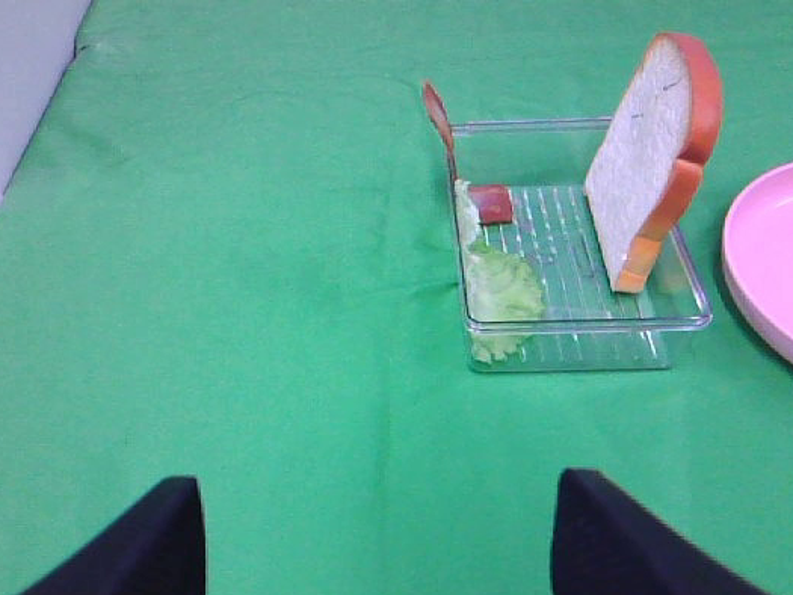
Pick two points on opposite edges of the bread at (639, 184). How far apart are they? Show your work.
True size ≈ 13.8 cm
Edge pixels: (604, 262), (705, 45)
Size in the image = √((705 - 604)² + (262 - 45)²) = 239 px
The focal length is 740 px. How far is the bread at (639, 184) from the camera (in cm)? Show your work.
Distance = focal length · true size / size in the image = 740 · 13.8 / 239 = 42.7 cm
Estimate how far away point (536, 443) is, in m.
0.411
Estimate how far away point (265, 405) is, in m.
0.431
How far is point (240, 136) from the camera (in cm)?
60.4
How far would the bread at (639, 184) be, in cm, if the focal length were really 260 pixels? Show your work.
Distance = focal length · true size / size in the image = 260 · 13.8 / 239 = 15.0 cm
